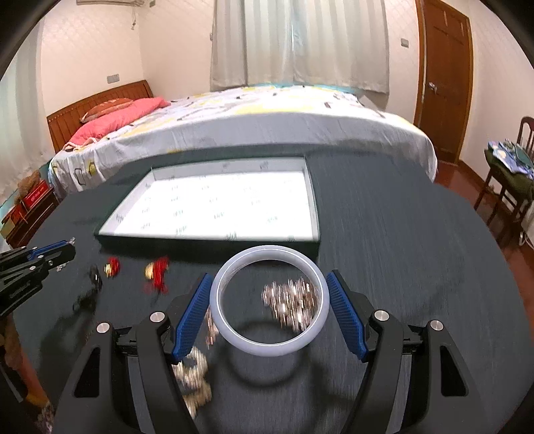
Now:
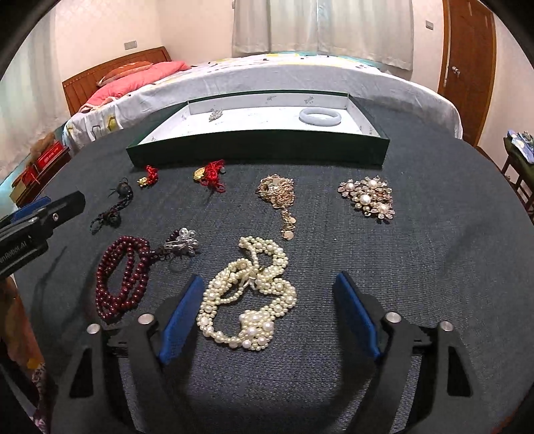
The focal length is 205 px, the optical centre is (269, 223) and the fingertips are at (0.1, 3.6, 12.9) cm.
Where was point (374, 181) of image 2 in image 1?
[295, 286]
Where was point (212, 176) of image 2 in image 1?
[158, 276]
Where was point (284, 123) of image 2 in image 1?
[232, 200]
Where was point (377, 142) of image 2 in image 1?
[308, 245]
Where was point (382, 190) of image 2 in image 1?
[302, 298]
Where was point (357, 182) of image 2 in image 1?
[279, 287]
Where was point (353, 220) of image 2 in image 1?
[269, 331]
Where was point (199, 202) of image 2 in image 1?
[148, 302]
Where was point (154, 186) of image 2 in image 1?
[116, 277]
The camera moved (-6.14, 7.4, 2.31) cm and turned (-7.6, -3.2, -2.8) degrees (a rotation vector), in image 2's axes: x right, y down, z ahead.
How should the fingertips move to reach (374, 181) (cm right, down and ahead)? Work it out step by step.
In image 1: (295, 286)
Lens distortion: too large to triangulate
Estimated depth ≈ 16.1 cm
Right of the camera ≈ 9.2 cm
Down from the camera ≈ -3.8 cm
Offset = (right, down, depth) - fingertips = (9.2, -3.8, 16.1) - (0.1, 3.6, 12.9) = (9.1, -7.4, 3.2) cm
Between the fingers? no
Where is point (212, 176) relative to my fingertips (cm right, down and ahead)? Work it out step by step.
In image 1: (158, 276)
Lens distortion: too large to triangulate
Estimated depth ≈ 18.5 cm
Right of the camera ≈ -5.4 cm
Down from the camera ≈ -4.5 cm
Offset = (right, down, depth) - fingertips = (-5.4, -4.5, 18.5) - (0.1, 3.6, 12.9) = (-5.5, -8.1, 5.6) cm
Between the fingers? no
